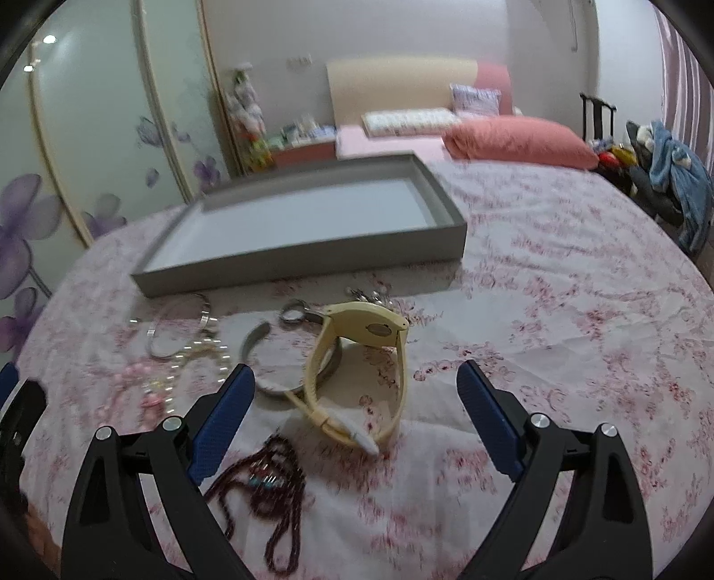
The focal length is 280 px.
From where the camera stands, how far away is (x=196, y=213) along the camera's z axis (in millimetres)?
351

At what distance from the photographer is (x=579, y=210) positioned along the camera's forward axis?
264 mm

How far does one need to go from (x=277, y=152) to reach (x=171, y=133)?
2.621ft

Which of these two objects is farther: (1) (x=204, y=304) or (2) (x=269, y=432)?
(1) (x=204, y=304)

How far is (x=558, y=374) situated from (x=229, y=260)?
252 mm

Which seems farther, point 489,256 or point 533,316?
point 489,256

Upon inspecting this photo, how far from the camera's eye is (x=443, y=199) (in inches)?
9.72

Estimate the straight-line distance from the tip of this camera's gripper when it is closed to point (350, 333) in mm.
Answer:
31

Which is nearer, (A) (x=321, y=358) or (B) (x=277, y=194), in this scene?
(A) (x=321, y=358)

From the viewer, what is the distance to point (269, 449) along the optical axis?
0.126 meters

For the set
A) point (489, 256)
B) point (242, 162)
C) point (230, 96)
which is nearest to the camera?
point (489, 256)

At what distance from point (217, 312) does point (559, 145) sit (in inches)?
53.83

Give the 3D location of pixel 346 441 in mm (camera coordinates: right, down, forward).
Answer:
(-4, 68, 111)

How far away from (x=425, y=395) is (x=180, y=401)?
0.161 metres

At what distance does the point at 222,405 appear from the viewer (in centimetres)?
7.9

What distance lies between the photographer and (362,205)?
0.994 feet

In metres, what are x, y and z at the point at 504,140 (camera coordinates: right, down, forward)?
(0.614, -0.618, 0.898)

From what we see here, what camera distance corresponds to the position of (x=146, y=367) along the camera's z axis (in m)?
0.173

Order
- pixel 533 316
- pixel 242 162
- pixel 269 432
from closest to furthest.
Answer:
pixel 269 432, pixel 533 316, pixel 242 162

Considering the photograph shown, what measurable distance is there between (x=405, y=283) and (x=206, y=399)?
16.1cm

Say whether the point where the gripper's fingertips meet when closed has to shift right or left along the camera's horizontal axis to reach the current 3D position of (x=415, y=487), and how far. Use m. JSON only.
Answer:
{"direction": "right", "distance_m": 0.027}

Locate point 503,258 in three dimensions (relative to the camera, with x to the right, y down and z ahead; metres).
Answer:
(0.126, -0.027, 0.213)

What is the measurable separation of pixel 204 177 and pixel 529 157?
6.168 feet

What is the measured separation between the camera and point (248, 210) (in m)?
0.343

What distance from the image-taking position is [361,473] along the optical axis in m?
0.114

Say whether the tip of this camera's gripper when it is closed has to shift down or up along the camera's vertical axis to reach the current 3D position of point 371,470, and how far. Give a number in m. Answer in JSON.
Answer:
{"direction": "down", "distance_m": 0.053}

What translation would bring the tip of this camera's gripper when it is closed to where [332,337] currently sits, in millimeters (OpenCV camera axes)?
(-15, -9, 27)
